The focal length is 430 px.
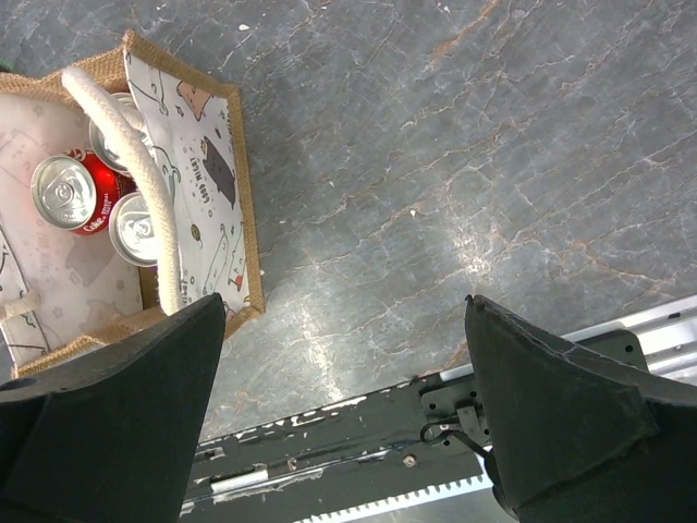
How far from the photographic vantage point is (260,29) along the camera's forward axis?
37.9cm

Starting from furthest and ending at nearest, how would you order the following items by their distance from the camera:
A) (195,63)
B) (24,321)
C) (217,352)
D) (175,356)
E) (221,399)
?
(221,399)
(195,63)
(24,321)
(217,352)
(175,356)

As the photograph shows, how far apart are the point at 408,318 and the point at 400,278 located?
0.130 feet

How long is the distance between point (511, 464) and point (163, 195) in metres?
0.157

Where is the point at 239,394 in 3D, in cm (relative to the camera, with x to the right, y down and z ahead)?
(-11.4, 13.8, 44.3)

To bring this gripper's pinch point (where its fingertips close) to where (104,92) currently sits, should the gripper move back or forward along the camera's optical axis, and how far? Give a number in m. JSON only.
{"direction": "forward", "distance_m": 0.021}

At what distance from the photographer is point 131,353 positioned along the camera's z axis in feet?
0.304

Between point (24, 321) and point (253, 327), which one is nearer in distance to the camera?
point (24, 321)

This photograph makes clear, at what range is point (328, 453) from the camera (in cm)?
43.7

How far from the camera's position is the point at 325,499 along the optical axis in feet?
1.459

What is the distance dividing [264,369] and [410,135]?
0.269 m

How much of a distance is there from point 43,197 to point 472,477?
1.465 feet

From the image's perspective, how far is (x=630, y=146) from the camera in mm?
350

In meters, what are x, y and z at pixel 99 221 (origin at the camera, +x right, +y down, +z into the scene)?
(-0.186, -0.031, 0.315)

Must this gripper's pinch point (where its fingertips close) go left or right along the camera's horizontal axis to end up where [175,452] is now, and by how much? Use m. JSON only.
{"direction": "left", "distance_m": 0.042}

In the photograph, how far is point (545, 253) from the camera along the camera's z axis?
0.375 meters

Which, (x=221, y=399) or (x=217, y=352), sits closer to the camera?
(x=217, y=352)

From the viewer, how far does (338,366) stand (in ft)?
1.383

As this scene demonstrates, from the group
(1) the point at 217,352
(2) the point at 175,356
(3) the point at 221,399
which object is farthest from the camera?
(3) the point at 221,399

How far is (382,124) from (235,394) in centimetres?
30.7

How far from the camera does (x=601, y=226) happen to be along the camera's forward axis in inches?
14.32

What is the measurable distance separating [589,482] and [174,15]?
459 millimetres

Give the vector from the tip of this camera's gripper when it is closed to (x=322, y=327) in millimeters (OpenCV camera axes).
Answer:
(-23, 46, 268)

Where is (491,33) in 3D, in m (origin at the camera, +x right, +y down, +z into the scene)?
(0.120, -0.192, 0.352)

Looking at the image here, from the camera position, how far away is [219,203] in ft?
1.083

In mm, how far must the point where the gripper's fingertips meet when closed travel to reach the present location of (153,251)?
212
